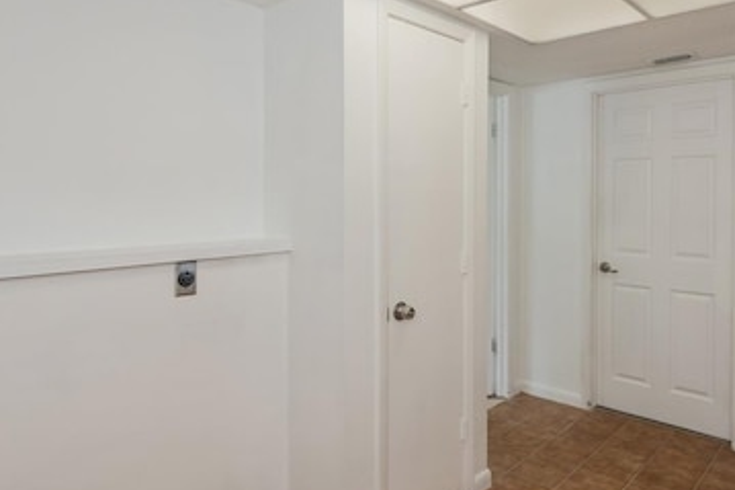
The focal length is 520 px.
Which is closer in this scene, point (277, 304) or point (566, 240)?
point (277, 304)

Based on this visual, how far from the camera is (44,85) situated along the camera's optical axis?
1.79 metres

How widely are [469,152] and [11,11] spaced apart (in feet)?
5.53

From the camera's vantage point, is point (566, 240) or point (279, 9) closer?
point (279, 9)

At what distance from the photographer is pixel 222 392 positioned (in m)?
2.12

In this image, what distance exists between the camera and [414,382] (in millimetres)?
2206

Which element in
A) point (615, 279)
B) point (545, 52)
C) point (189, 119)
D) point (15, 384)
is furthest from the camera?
point (615, 279)

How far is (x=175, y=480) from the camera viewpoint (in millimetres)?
2041

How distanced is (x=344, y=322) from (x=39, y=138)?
115 centimetres

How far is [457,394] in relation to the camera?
93.9 inches

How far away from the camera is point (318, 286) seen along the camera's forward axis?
6.78 ft

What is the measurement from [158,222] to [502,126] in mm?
2339

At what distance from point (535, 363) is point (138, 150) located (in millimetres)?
2882

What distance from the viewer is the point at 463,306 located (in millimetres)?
2370

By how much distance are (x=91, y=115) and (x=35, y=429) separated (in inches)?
39.1

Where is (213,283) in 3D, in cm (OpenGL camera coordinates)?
(-55, -13, -207)

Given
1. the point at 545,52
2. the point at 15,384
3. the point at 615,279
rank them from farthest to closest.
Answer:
the point at 615,279 → the point at 545,52 → the point at 15,384

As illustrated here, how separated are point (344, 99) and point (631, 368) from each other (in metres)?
2.60

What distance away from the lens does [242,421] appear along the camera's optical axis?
2177 mm

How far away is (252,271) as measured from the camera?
7.05ft

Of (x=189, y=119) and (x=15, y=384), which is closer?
(x=15, y=384)

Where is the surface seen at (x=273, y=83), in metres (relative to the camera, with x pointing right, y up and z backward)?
(-0.38, 0.69, -2.21)

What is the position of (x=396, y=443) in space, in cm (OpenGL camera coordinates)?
(14, -79, -216)
